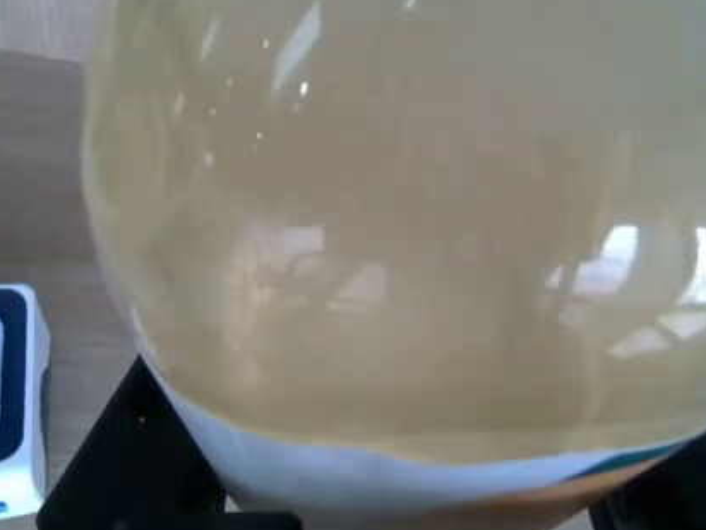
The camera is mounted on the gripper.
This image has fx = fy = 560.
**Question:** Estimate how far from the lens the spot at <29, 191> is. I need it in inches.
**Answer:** Looks like 16.0 in.

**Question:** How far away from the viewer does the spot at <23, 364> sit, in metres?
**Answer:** Approximately 0.295 m.

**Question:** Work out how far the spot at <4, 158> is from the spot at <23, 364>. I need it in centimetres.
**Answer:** approx 19.6 cm

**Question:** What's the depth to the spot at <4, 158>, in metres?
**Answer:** Somewhere near 0.410 m.

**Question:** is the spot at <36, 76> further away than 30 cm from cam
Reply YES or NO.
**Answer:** YES

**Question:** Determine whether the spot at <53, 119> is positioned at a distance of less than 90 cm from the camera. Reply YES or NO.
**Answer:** YES

